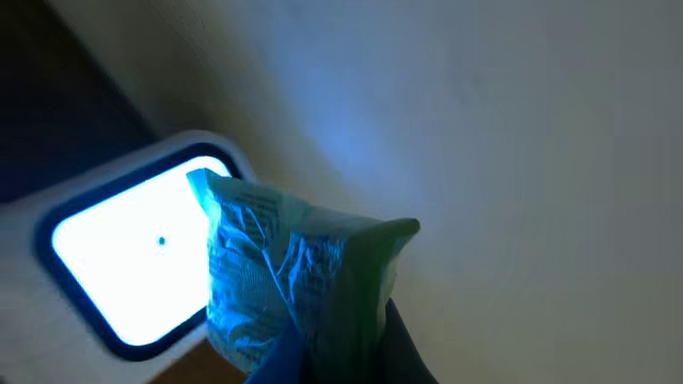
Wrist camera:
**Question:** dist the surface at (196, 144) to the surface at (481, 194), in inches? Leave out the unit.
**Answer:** 5.5

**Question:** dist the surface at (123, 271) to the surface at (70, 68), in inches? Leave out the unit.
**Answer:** 5.6

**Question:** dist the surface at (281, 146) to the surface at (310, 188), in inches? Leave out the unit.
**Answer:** 1.2

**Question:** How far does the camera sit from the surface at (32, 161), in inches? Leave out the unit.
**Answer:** 7.1

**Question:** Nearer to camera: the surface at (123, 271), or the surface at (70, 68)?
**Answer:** surface at (123, 271)

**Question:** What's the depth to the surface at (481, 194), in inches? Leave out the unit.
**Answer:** 6.7

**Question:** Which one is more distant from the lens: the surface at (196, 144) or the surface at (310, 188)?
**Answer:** surface at (310, 188)

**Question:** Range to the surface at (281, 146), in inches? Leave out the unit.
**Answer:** 8.0

